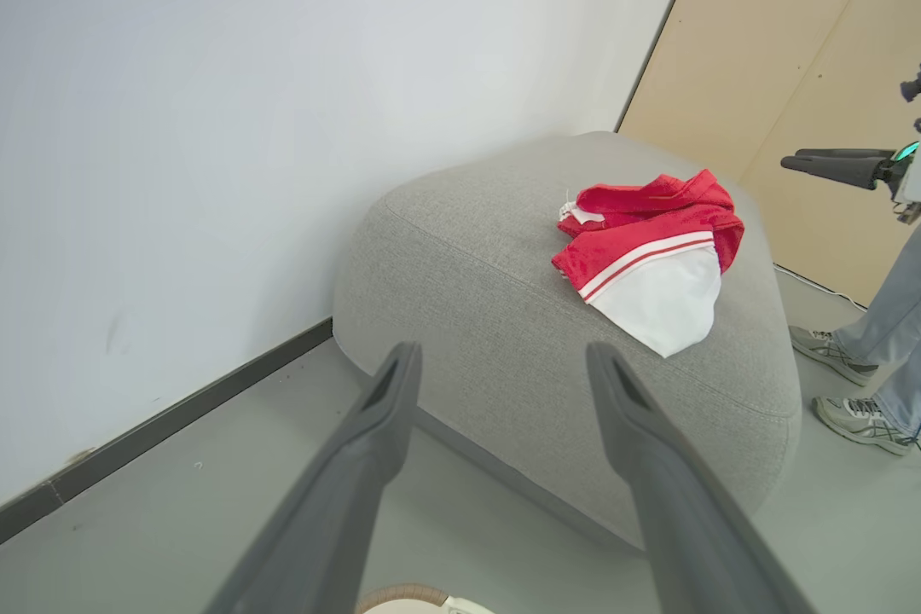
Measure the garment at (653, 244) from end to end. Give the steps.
Physical span ≈ 17.9 cm
Edges: (604, 313), (707, 171)
Span in pixels = √((707 − 604)² + (313 − 171)²) = 175 px
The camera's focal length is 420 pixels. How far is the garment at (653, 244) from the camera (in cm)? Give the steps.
Depth = focal length × physical span ÷ span in pixels = 420 × 17.9 ÷ 175 = 43.0 cm
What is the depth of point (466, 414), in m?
0.474
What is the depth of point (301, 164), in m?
0.476
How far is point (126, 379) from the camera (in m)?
0.415
